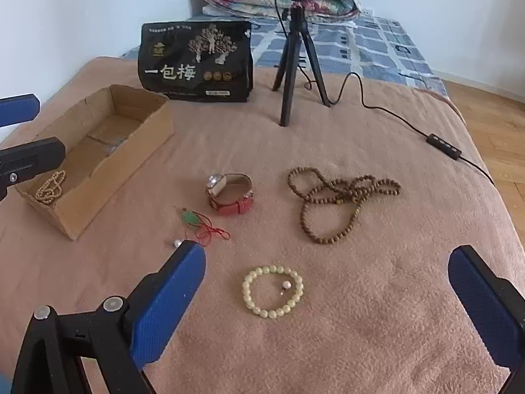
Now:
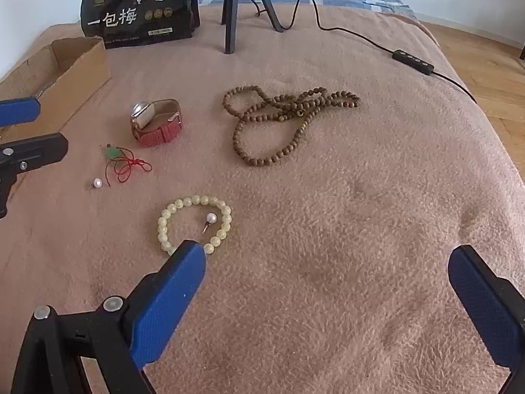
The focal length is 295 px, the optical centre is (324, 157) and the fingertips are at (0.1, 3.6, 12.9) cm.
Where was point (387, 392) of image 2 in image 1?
out of view
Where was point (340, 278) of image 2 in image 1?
[385, 333]
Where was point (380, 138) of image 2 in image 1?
[416, 223]
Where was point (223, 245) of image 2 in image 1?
[297, 306]
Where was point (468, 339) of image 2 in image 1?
[472, 379]
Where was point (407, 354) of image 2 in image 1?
[428, 388]
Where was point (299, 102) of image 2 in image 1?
[352, 188]
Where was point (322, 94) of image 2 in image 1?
[371, 181]
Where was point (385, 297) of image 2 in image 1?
[416, 348]
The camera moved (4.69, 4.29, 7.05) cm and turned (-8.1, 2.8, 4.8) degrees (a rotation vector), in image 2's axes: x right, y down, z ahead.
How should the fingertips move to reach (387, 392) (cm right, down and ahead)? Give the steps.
In image 1: out of view, so can't triangulate
Estimated depth ≈ 13.9 cm
Right of the camera ≈ 4.0 cm
Down from the camera ≈ 14.9 cm
Offset = (right, down, depth) - fingertips = (4.0, 14.9, 13.9) - (0.1, 3.6, 12.9) = (3.9, 11.3, 1.0) cm
Between the fingers? no
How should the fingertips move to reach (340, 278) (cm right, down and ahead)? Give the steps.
In image 1: (385, 333)
Lens distortion: too large to triangulate
Estimated depth ≈ 19.4 cm
Right of the camera ≈ 1.1 cm
Down from the camera ≈ 8.5 cm
Offset = (right, down, depth) - fingertips = (1.1, 8.5, 19.4) - (0.1, 3.6, 12.9) = (1.0, 4.9, 6.5) cm
Between the fingers? no
